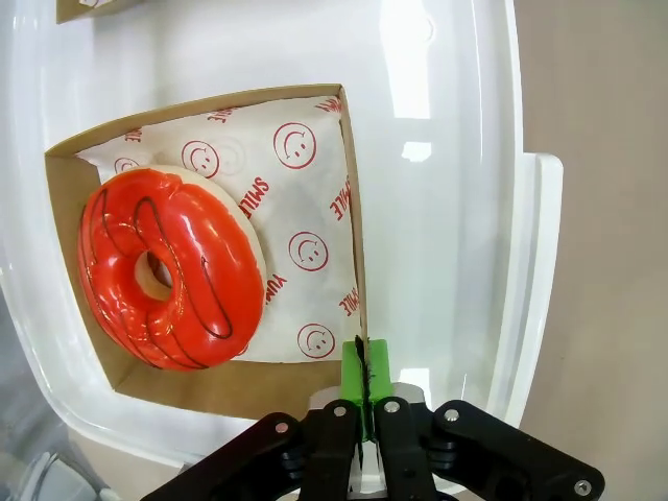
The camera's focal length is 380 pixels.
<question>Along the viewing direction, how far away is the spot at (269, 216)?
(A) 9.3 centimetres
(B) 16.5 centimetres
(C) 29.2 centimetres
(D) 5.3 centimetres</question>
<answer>B</answer>
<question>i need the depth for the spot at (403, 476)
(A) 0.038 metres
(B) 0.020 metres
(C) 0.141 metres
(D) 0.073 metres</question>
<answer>D</answer>
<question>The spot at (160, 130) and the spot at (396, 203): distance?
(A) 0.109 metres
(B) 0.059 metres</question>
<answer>A</answer>
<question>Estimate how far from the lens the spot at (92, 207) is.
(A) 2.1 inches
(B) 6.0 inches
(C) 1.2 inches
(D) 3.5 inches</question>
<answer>B</answer>
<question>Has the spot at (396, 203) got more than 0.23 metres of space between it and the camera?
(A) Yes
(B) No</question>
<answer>B</answer>
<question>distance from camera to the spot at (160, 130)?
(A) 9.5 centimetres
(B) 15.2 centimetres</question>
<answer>B</answer>
